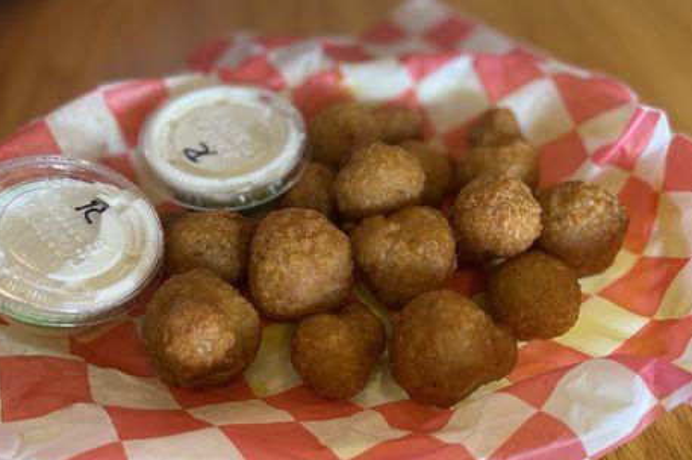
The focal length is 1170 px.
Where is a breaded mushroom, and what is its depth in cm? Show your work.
Location: (200, 330)
Opposite edges: (168, 279), (230, 379)
Size in the image = √((230 − 168)² + (379 − 279)²) = 118 px
Physical size ≈ 3.7 cm
Depth = focal length × physical size / size in the image = 1170 × 3.7 / 118 = 36.7 cm
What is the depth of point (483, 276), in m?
0.417
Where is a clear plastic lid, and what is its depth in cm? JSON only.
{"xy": [55, 241], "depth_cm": 39.1}
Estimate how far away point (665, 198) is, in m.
0.420
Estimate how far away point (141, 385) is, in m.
0.383
